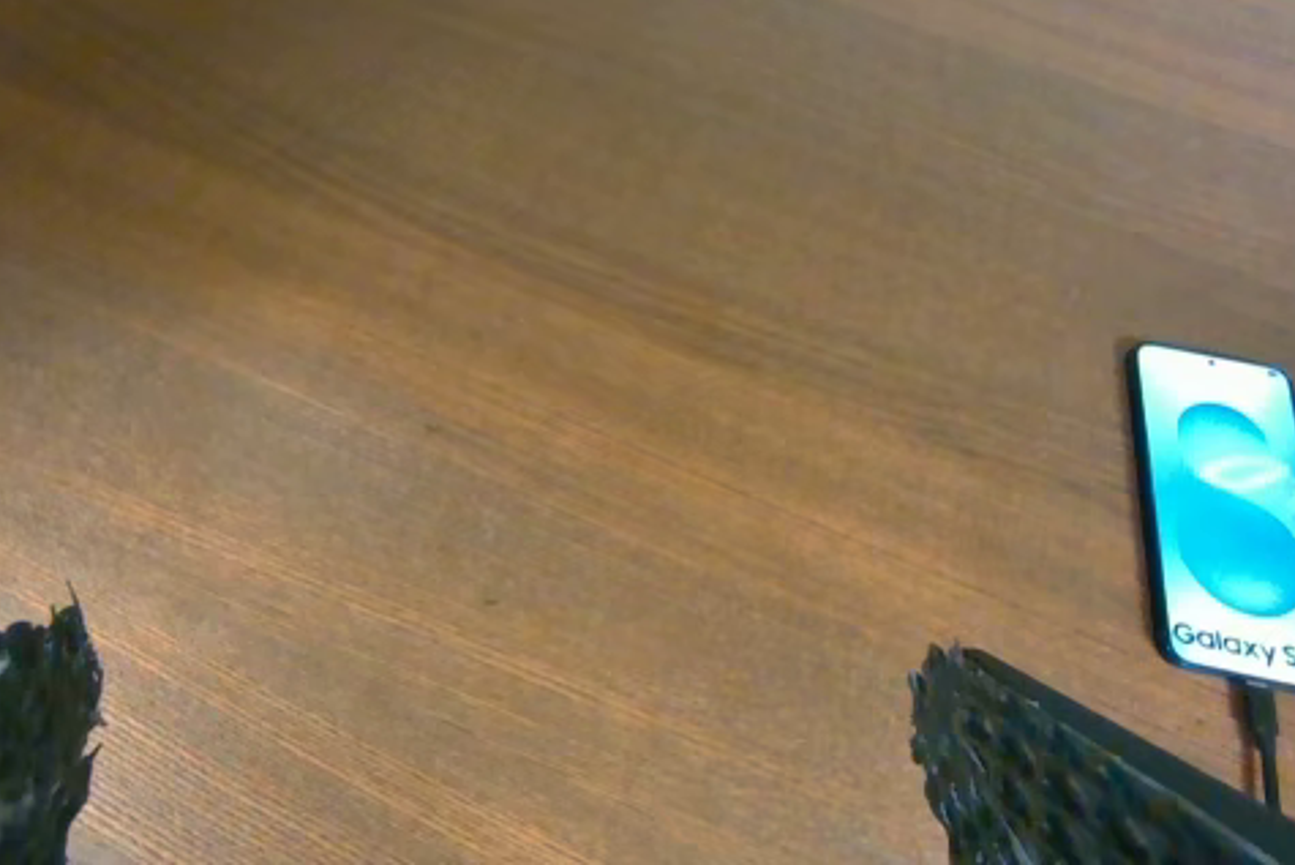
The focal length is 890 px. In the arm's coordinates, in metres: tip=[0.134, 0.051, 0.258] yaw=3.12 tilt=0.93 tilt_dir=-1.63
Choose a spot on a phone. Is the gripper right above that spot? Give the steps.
Phone: at (1247, 615)
Going straight down, the gripper lands at: (483, 784)
Offset right in the image: about 0.329 m
Offset up in the image: about 0.067 m
Image right, in the arm's axes = (cos(yaw), sin(yaw)) = (cos(3.12), sin(3.12)) = (-1.000, 0.022)
Image up, in the arm's axes = (-sin(yaw), cos(yaw)) = (-0.022, -1.000)
Move = offset right * image right + offset up * image up = 0.329 * (-1.000, 0.022) + 0.067 * (-0.022, -1.000) = (-0.330, -0.060) m
New position = tip + move = (0.134, 0.051) + (-0.330, -0.060) = (-0.196, -0.009) m
Distance to move = sqrt((-0.330)^2 + (-0.060)^2) = 0.335 m
Lined up (within 0.02 m)? 0.335 >= 0.02, so no
